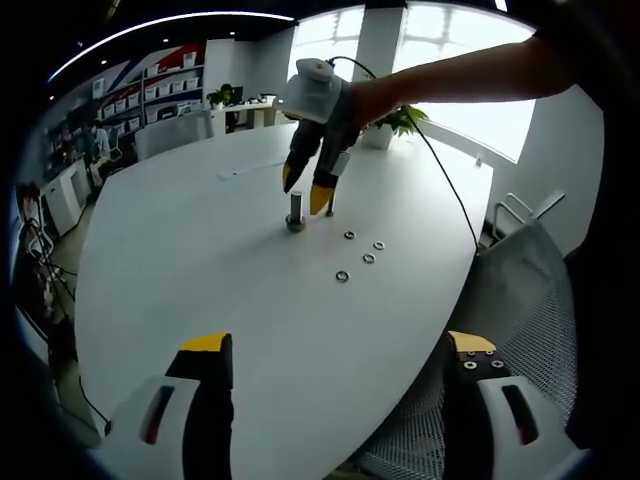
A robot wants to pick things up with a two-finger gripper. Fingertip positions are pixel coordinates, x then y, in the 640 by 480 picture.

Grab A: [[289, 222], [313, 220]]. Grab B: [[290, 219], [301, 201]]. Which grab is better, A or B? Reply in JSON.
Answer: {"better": "B", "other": "misses"}

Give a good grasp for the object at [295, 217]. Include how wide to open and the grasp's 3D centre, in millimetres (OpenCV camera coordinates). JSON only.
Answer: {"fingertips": [[285, 212], [307, 209]], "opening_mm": 37, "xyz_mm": [-56, -55, 337]}

